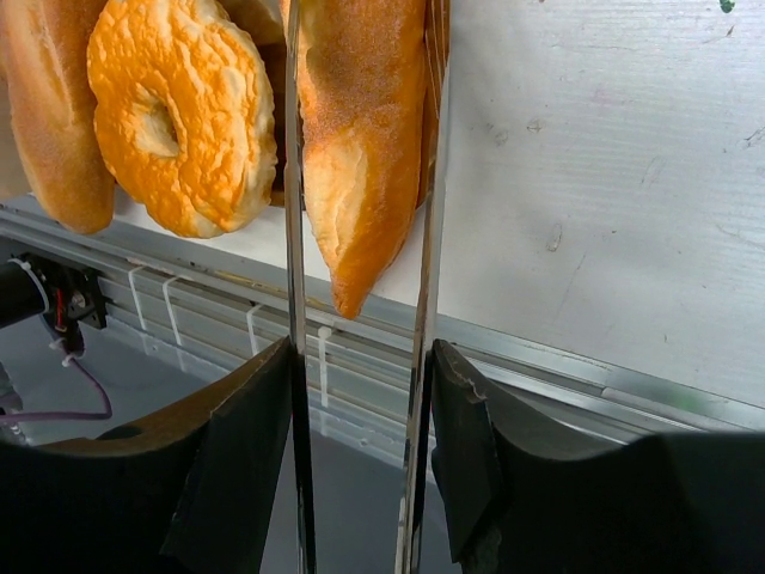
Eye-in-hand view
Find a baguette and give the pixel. [360, 133]
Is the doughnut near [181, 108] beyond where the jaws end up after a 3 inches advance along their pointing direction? Yes.
